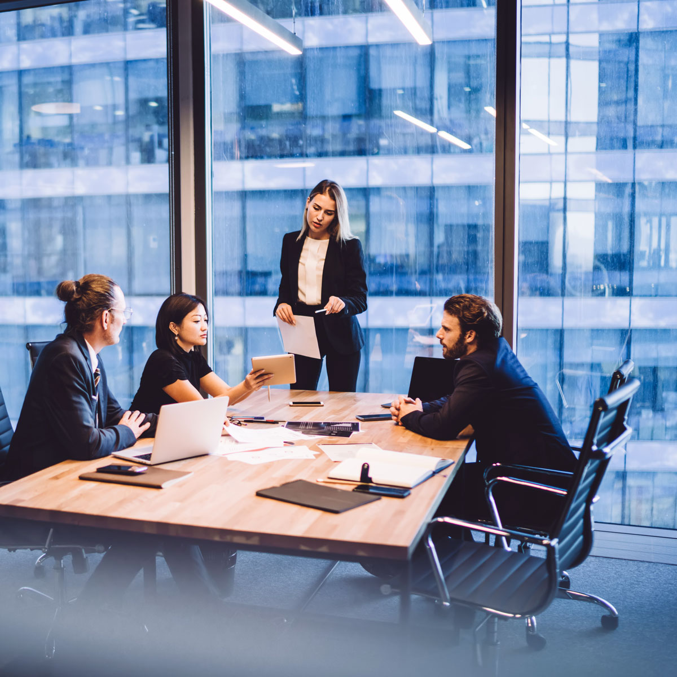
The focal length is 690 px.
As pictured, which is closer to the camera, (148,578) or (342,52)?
(148,578)

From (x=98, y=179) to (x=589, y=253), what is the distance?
10.6 ft

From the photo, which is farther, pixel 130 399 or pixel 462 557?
pixel 130 399

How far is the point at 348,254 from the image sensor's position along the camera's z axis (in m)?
3.84

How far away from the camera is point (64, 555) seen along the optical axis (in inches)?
108

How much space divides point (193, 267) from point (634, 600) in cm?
316

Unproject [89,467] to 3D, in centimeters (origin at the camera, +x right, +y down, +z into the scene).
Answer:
(-78, 40, 216)

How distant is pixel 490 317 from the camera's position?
2785 millimetres

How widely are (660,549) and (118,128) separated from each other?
13.6 ft

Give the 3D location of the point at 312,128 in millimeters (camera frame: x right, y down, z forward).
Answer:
(-160, -1304, 4309)

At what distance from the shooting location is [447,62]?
156 inches

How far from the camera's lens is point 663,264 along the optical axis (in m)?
3.74

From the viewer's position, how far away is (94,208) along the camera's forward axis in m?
4.79

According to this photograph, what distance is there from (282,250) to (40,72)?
7.81 feet

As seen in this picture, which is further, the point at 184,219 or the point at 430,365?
the point at 184,219

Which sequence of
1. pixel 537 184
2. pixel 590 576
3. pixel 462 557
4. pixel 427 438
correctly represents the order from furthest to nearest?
1. pixel 537 184
2. pixel 590 576
3. pixel 427 438
4. pixel 462 557

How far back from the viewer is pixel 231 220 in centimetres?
459

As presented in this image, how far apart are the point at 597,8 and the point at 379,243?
172cm

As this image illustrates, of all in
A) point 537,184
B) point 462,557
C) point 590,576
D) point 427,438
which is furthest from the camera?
point 537,184

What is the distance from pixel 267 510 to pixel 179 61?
3528 millimetres

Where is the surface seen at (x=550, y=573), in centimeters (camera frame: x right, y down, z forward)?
(56, 62, 184)

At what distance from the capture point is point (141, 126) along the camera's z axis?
462 centimetres

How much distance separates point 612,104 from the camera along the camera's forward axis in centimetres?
376
